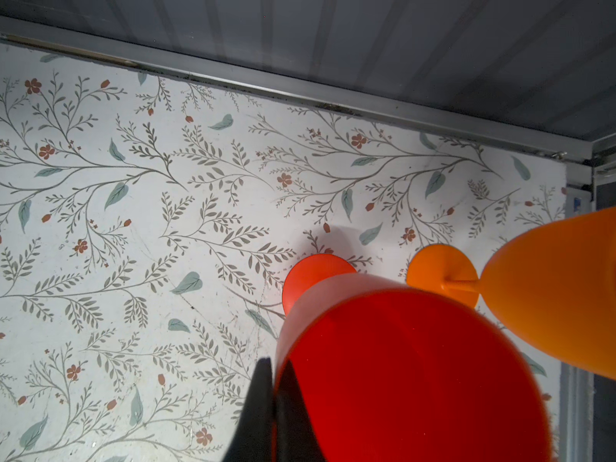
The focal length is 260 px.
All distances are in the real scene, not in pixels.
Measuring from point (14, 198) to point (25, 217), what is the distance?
2.4cm

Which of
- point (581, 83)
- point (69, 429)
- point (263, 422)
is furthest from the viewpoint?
point (581, 83)

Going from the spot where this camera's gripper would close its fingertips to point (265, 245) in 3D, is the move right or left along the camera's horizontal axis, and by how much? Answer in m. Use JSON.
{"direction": "left", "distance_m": 0.033}

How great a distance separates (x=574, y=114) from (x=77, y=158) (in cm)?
54.6

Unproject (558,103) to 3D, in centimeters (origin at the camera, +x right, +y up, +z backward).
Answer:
(26.2, 12.7, -31.0)

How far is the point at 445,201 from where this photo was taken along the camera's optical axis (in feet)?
0.992

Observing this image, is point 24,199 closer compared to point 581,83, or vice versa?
point 24,199

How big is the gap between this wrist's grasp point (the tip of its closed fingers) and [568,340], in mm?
146

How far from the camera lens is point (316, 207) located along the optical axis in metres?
0.281

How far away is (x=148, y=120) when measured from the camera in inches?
10.42

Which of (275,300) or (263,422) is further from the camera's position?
(275,300)

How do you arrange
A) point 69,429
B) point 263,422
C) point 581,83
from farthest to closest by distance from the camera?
point 581,83, point 69,429, point 263,422

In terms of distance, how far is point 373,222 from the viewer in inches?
11.33

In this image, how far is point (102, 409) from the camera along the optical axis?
0.742 feet

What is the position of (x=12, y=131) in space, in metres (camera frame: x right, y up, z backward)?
(-0.323, 0.102, -0.241)

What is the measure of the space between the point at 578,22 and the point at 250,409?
13.23 inches

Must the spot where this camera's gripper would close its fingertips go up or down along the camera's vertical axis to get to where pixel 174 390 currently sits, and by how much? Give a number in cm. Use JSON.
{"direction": "down", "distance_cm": 9.6}

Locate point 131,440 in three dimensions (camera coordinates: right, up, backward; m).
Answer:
(-0.167, -0.184, -0.227)

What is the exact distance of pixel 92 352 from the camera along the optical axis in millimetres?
230

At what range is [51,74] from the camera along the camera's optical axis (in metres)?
0.254

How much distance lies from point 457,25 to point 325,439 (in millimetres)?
303

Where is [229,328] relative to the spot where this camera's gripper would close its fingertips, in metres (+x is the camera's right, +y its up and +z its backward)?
(-0.066, -0.043, -0.159)

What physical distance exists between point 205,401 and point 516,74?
1.392 ft

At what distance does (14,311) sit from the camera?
0.223 meters

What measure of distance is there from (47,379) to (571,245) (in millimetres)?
405

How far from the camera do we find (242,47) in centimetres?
28.5

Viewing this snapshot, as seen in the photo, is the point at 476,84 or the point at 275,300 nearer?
the point at 275,300
